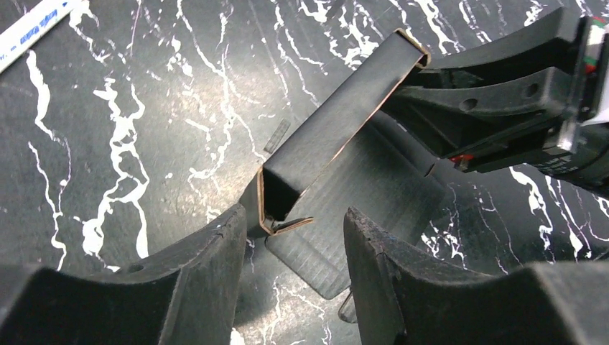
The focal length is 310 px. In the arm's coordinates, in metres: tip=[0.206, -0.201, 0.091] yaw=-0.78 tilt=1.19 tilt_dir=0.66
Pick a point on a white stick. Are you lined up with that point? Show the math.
White stick: at (34, 24)
Where the gripper would land if lowered vertically: (286, 216)
Error right in the picture ≈ -0.155 m
Error up in the picture ≈ 0.122 m
Picture right, in the arm's axes = (cos(yaw), sin(yaw)) = (cos(-0.78), sin(-0.78)) = (0.711, -0.703)
Picture up, in the arm's axes = (-sin(yaw), cos(yaw)) = (0.703, 0.711)
Move = error right · picture right + error up · picture up = -0.155 · (0.711, -0.703) + 0.122 · (0.703, 0.711) = (-0.024, 0.196) m
Goal = tip + move = (0.206, -0.201) + (-0.024, 0.196) = (0.182, -0.005) m
Distance to move = √((-0.024)² + 0.196²) = 0.197 m
Lined up (within 0.02 m)? 0.197 ≥ 0.02, so no
